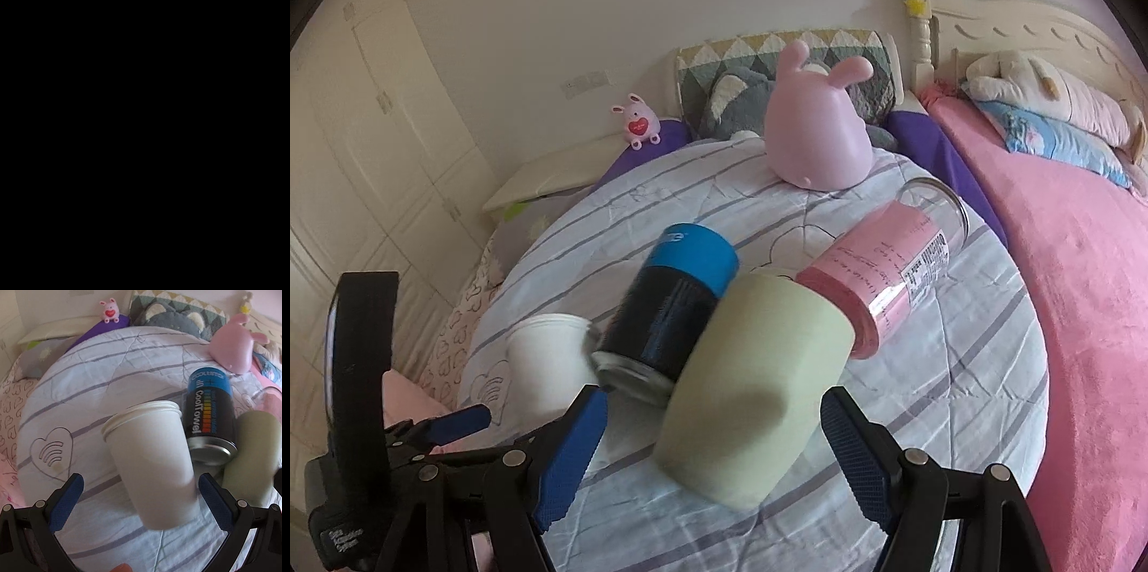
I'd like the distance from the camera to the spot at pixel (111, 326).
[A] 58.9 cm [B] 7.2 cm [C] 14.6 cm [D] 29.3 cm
A
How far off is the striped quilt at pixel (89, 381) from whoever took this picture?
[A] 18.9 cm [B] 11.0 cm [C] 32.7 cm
A
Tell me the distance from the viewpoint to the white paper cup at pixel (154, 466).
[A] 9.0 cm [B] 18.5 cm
A
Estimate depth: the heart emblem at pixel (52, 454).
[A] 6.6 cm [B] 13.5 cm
B
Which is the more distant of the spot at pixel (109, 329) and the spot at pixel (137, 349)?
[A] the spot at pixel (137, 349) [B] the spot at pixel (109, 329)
B
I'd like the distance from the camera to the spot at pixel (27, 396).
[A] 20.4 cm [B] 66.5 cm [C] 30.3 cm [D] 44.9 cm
B
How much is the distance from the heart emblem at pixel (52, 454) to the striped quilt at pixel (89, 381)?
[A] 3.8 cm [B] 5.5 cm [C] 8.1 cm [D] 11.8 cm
D
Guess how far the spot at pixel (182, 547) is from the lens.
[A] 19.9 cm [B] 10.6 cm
B
